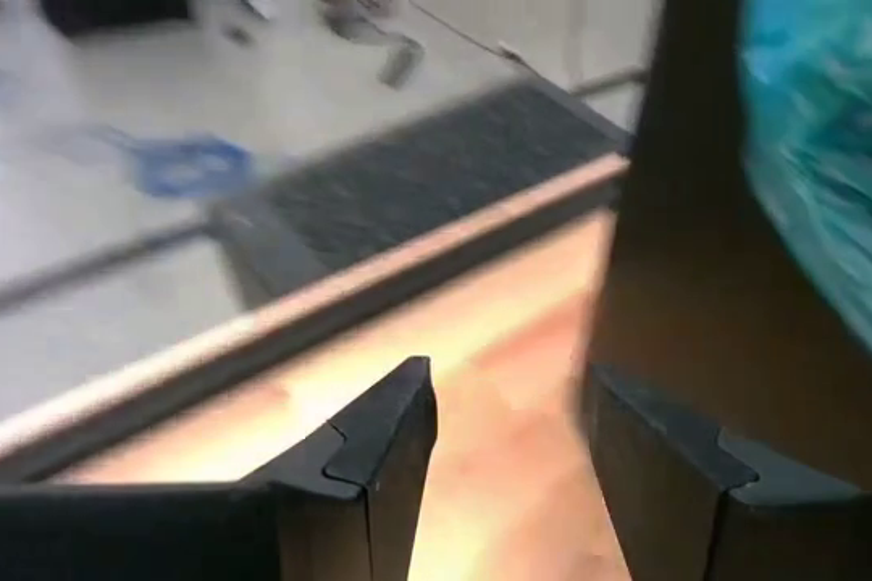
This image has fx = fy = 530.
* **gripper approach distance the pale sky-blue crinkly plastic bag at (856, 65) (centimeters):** 3
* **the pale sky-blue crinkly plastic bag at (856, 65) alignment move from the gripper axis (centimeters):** right: 8 / up: 6
